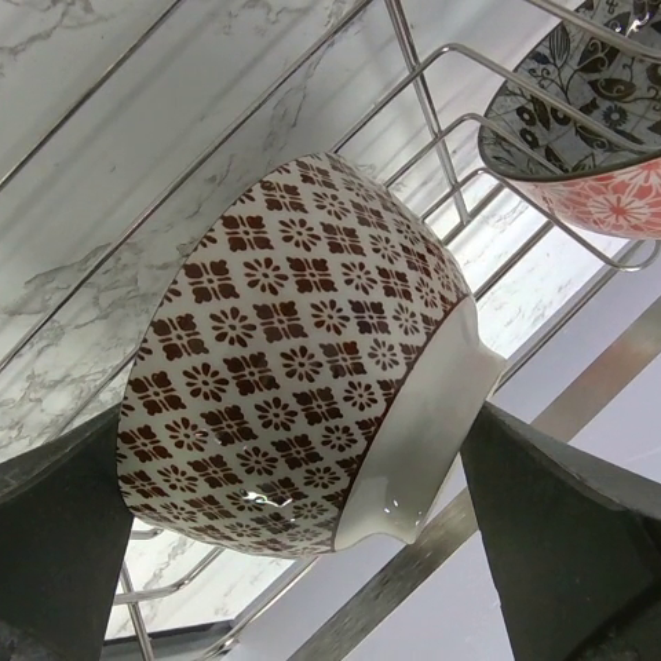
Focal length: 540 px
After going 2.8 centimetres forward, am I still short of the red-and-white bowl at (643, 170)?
No
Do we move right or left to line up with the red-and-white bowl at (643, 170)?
To bring the tool in line with the red-and-white bowl at (643, 170), nudge it right.
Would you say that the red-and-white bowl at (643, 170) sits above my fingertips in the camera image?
Yes.
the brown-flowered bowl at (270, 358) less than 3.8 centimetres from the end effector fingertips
No
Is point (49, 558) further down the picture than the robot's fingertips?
Yes.
